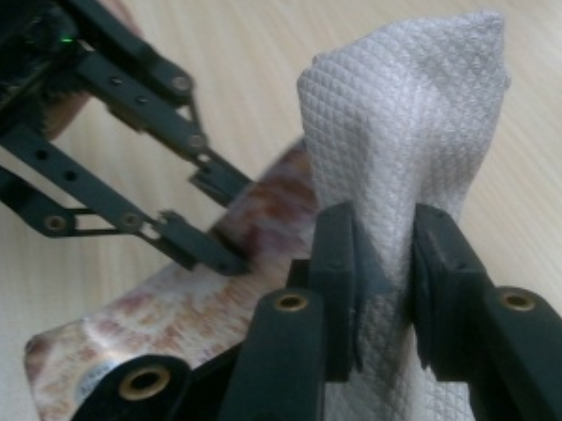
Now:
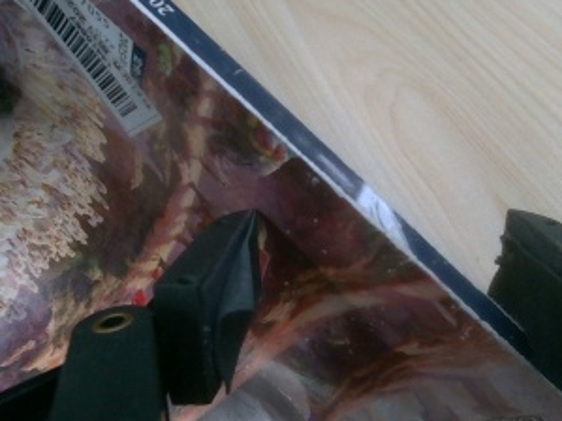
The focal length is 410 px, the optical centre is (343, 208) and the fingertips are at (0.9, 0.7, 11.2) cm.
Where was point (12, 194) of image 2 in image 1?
[213, 317]
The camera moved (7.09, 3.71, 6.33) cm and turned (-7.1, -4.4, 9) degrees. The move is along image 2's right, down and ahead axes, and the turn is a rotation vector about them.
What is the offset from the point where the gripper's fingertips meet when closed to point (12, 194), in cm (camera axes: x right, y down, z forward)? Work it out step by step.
Same point in image 1: (213, 317)
Lens distortion: small
Corrected for the turn = (213, 317) rotated by (7.1, 4.4, -9) degrees = (264, 278)
Disparity in x = 264 − 12 = 252 px
Pixels from centre = 264 − 343 = -79 px
Depth = (focal length × move right − pixels from centre × move ahead) / disparity = (410 × 7.09 − (-79) × 6.33) / 252 = (2906.9 − (-500.07)) / 252 = 3406.97 / 252 = 13.5 cm
Right of the camera = (x − centre x) × depth / focal length = (12 − 343) × 13.5 / 410 = -10.9 cm
Down from the camera = (y − centre y) × depth / focal length = (194 − 208) × 13.5 / 410 = -0.5 cm
Offset = (right, down, depth) − fingertips = (-10.9, -0.5, 13.5) − (0.9, 0.7, 11.2) = (-11.8, -1.2, 2.3) cm
If I closed now, would that point be between the fingertips? no
